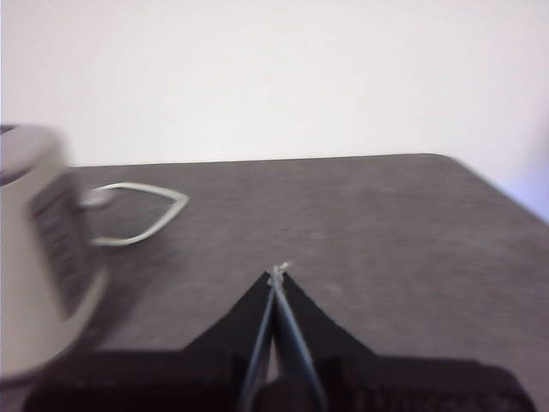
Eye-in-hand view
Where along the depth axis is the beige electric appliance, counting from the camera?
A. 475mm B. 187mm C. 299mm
C

